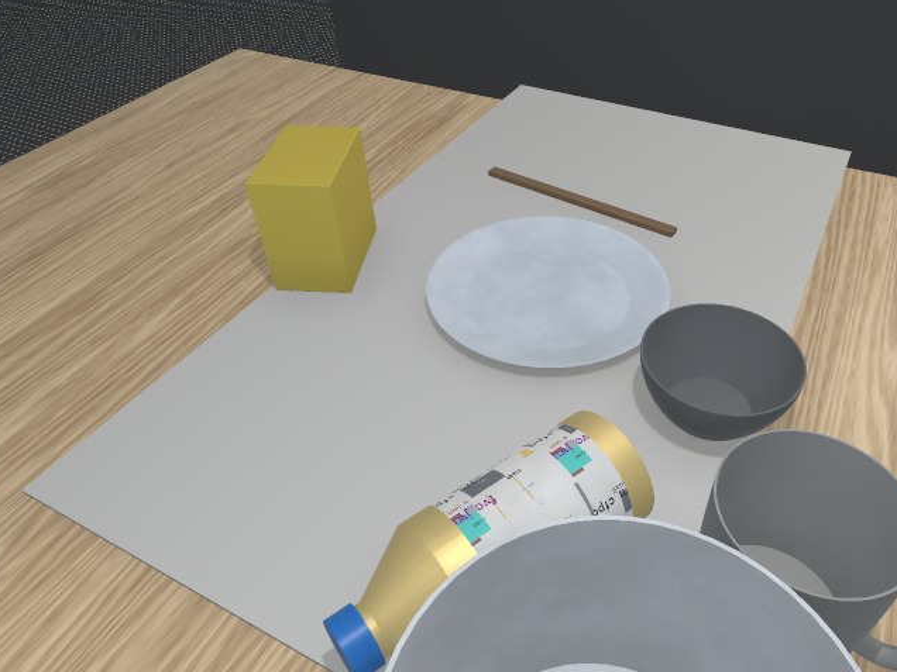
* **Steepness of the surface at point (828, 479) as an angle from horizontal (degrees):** 89
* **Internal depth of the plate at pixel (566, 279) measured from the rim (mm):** 10
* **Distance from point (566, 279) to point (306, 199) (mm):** 196
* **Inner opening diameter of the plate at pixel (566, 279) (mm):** 173
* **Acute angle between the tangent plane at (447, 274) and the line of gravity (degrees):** 68
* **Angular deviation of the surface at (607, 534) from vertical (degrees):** 0
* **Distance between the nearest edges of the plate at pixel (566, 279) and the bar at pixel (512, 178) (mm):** 33
